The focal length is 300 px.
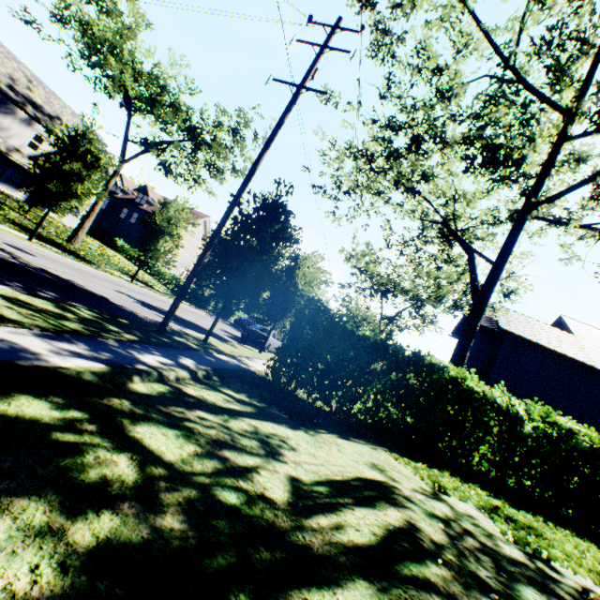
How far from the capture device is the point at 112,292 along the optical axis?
12711mm

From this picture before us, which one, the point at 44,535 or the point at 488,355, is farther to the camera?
the point at 488,355

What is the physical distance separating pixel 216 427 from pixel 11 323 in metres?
3.20

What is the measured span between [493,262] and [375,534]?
10062mm

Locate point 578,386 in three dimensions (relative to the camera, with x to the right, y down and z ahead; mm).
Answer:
(15369, 4779, 16531)

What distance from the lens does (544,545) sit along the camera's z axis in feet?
14.5

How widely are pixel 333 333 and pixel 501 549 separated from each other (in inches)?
245

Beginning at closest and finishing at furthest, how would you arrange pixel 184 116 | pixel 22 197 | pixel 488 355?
1. pixel 488 355
2. pixel 184 116
3. pixel 22 197

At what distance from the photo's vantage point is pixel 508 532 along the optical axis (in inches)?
177

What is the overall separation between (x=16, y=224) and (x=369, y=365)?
21.4 meters

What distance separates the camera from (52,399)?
312 cm

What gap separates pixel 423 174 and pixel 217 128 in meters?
21.8

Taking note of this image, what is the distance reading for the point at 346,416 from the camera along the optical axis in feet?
30.5

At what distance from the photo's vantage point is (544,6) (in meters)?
6.73

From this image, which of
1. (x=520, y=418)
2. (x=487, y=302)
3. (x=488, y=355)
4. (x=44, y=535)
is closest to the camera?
(x=44, y=535)

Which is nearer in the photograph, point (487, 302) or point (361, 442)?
point (361, 442)

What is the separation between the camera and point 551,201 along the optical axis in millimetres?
9367

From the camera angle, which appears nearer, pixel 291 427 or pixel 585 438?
pixel 291 427

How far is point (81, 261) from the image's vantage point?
16.9 m

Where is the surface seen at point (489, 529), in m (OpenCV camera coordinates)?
(2.71, 3.28, 4.29)

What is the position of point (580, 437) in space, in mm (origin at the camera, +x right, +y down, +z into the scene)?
(7297, 3570, 7797)

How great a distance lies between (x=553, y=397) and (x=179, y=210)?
1040 inches

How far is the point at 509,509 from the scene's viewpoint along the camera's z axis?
5797 mm
